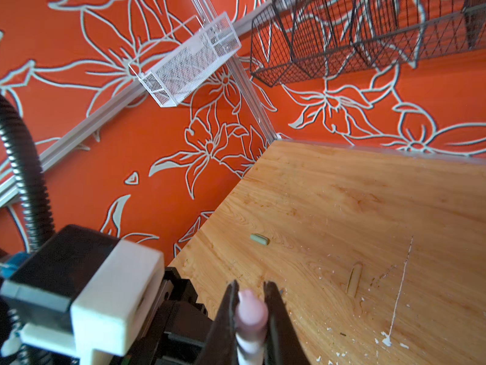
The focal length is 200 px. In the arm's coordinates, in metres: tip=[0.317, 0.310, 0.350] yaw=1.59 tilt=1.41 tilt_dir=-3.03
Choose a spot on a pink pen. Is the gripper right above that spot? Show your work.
Pink pen: pixel (251, 316)
Going straight down, the gripper lands: below the picture
Gap right in the picture ≈ 0.010 m
Gap up in the picture ≈ -0.015 m (as if seen from straight overhead; perspective puts the point's pixel above the landing spot)
Picture right, in the arm's axes = (cos(yaw), sin(yaw)) = (cos(1.59), sin(1.59)) = (-0.019, 1.000)
Picture up, in the arm's axes = (-sin(yaw), cos(yaw)) = (-1.000, -0.019)
Move = gap right × picture right + gap up × picture up = 0.010 × (-0.019, 1.000) + (-0.015) × (-1.000, -0.019) = (0.015, 0.010) m
Target = tip + move = (0.317, 0.310) + (0.015, 0.010) = (0.332, 0.320) m
Distance to move = √(0.015² + 0.010²) = 0.018 m
Lined up (within 0.02 m)? 0.018 < 0.02, so yes
